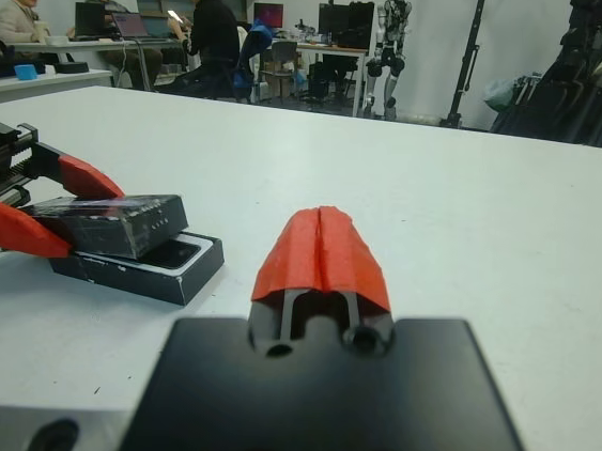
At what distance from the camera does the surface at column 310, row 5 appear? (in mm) The distance from the camera to the surface at column 310, row 5 is 3805 millimeters.
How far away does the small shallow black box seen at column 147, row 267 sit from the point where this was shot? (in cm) From where the picture was taken, the small shallow black box seen at column 147, row 267 is about 19.7 centimeters away.
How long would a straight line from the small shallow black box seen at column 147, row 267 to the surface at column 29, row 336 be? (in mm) Measured point to point, the small shallow black box seen at column 147, row 267 and the surface at column 29, row 336 are 70 millimeters apart.
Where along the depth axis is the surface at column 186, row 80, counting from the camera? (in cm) Along the camera's viewing axis, the surface at column 186, row 80 is 277.2 centimeters out.
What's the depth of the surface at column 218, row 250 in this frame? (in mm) The z-distance from the camera to the surface at column 218, row 250 is 228 millimeters.
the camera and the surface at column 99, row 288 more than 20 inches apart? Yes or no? No
